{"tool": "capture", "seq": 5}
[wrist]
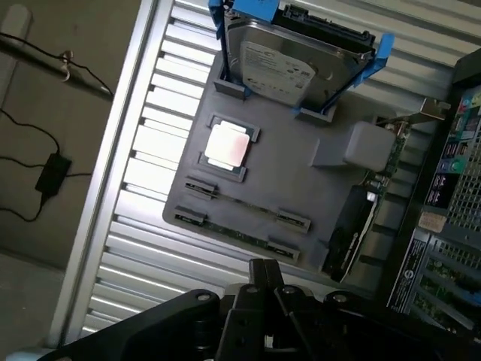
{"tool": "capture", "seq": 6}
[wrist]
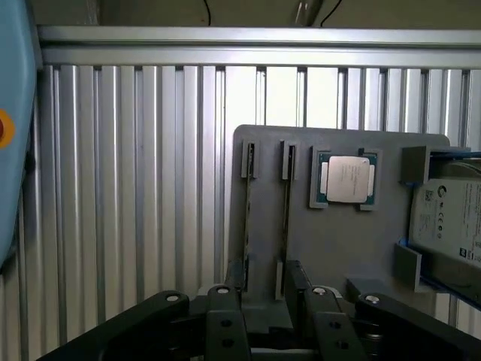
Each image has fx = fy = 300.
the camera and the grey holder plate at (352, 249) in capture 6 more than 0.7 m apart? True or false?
False
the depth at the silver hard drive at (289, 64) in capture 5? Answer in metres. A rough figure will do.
0.22
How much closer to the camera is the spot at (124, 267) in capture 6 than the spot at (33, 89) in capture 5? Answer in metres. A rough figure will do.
0.91
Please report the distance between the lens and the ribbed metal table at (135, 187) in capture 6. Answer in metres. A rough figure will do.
0.29
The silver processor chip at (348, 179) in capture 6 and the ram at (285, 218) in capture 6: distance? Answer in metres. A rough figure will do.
0.07
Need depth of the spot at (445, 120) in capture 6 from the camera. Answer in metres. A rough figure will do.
0.29
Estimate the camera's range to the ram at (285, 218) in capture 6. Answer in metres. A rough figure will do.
0.28
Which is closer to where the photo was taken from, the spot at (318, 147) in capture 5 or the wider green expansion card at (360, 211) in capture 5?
wider green expansion card at (360, 211) in capture 5
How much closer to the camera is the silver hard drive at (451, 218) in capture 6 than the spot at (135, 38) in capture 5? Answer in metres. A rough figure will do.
0.11
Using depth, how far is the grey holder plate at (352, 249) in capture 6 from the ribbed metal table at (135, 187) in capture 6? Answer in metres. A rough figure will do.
0.22
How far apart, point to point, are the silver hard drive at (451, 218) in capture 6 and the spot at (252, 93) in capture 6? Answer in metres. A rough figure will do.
0.20
